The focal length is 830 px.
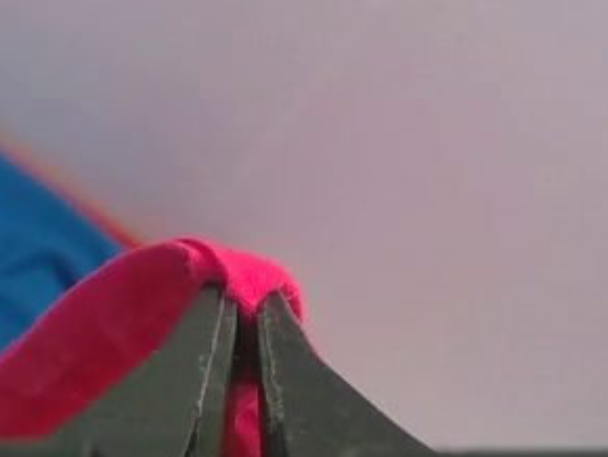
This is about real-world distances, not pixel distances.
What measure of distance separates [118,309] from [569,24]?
20.21 inches

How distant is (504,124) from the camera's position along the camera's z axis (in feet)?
2.08

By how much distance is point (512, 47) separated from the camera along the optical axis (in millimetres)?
598

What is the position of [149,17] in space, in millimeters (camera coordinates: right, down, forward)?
(-122, -168, 644)

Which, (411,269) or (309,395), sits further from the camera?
(411,269)

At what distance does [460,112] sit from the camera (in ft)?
2.08

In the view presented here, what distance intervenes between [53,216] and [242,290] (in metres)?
0.62

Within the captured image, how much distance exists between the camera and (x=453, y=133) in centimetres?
64.7

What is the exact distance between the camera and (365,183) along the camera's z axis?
689 mm

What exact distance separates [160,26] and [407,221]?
0.26 metres

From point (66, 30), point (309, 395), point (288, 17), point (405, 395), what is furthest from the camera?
point (405, 395)

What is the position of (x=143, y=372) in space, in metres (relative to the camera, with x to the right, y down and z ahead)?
(-0.020, 0.018, 0.100)

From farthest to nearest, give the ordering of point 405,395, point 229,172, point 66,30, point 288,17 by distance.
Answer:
point 405,395
point 229,172
point 66,30
point 288,17

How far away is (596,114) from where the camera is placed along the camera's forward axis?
614 millimetres

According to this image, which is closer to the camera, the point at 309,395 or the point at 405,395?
the point at 309,395

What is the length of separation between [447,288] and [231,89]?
255 mm

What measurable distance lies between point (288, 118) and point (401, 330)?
0.758 feet

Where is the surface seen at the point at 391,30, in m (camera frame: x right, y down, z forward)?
(0.064, -0.147, 0.611)

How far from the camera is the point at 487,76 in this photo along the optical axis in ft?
2.02

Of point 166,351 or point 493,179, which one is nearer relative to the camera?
point 166,351

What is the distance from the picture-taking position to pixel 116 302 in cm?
14.3

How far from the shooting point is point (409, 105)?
642mm

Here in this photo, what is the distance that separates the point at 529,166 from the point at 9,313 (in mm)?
424
